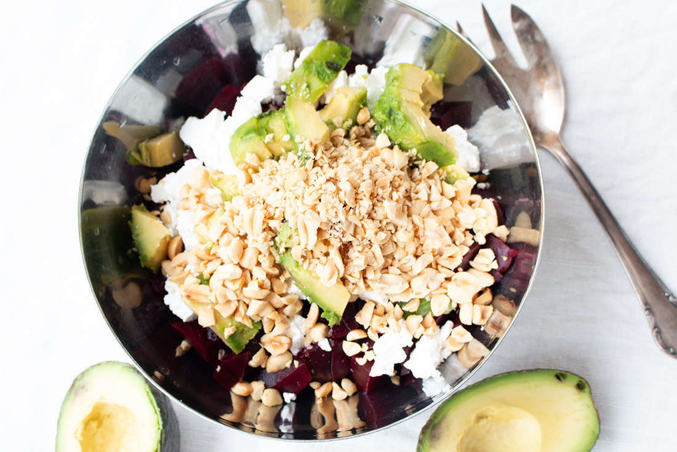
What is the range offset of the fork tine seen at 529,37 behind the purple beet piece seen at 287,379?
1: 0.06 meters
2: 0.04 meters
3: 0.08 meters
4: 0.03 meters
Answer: 1
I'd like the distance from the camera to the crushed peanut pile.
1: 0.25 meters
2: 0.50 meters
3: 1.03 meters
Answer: 1
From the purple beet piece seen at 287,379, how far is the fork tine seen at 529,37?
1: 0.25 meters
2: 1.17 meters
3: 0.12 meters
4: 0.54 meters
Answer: 1
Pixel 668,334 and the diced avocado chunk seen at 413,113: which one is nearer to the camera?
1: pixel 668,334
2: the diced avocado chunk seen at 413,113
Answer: 2
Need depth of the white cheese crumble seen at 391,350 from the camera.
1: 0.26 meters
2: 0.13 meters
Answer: 1
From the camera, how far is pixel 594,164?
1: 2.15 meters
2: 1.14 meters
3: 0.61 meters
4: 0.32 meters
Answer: 4
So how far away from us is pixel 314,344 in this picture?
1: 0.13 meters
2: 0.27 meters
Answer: 2
